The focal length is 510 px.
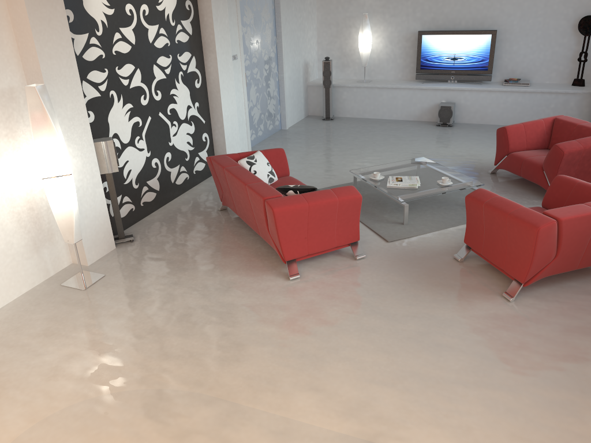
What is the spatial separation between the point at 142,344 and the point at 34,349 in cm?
81

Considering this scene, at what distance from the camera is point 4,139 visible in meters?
4.22

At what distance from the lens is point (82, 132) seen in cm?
473

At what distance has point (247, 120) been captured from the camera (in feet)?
26.3

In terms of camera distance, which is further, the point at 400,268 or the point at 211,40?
the point at 211,40

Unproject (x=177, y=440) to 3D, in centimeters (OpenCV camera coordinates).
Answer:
(-69, 129, 300)

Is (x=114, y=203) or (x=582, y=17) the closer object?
(x=114, y=203)

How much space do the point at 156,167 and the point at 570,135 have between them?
5.06m

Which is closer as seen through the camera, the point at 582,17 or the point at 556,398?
the point at 556,398

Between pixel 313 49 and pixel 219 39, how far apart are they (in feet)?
13.2

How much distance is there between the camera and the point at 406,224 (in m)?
5.53

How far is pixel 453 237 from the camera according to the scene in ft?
17.2

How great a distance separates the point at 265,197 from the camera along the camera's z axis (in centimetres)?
446

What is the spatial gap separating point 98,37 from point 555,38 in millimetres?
7577

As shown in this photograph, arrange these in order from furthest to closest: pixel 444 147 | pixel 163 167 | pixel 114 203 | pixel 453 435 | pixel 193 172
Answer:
pixel 444 147
pixel 193 172
pixel 163 167
pixel 114 203
pixel 453 435

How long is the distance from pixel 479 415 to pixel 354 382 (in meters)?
0.79

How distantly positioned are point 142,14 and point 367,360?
435 cm

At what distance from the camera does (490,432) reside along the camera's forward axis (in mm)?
2957

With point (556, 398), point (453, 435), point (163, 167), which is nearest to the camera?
point (453, 435)

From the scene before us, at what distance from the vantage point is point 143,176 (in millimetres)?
5915

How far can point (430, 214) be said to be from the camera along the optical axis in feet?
18.8

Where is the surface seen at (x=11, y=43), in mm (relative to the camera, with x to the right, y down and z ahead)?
(-2313, -1452, 4174)

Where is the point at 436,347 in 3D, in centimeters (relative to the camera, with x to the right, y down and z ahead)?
(101, 90, 367)
